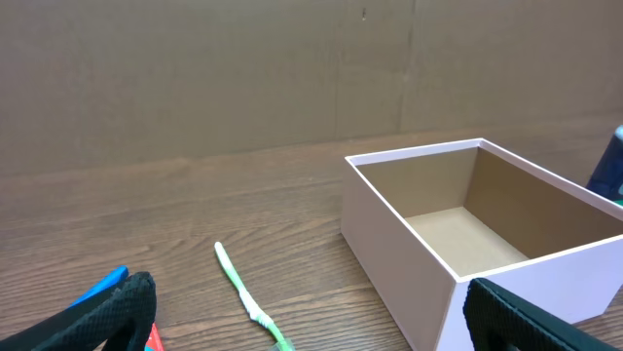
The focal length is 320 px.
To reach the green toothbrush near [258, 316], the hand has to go left.
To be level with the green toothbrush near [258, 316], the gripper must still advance 12.3 cm.
